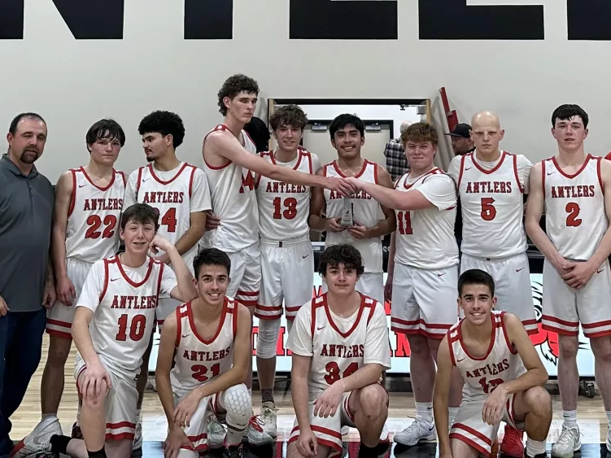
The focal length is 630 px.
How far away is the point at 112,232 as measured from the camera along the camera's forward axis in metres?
3.76

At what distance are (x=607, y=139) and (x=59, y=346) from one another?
23.7 ft

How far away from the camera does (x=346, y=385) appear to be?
10.2ft

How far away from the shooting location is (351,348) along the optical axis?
10.7 ft

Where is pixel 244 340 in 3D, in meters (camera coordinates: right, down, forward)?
(-0.31, 0.58, 3.29)

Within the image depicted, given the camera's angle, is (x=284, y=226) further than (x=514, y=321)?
Yes

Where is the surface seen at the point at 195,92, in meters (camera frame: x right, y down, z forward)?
(-1.44, -1.80, 8.41)

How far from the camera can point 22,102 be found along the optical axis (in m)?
8.64

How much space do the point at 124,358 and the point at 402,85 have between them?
235 inches

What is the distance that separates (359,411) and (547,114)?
6.30m

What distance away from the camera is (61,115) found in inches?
338

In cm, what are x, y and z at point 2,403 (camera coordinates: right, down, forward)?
(-165, 96, 356)

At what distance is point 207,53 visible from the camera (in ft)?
27.6

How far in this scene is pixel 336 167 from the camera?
3.97m

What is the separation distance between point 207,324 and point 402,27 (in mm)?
6074

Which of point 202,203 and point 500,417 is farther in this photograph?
point 202,203

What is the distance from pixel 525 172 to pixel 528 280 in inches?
25.4

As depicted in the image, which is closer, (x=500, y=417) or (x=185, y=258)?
(x=500, y=417)

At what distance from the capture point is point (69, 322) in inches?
145

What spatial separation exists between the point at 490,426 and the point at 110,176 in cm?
254

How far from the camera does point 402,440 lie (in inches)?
143
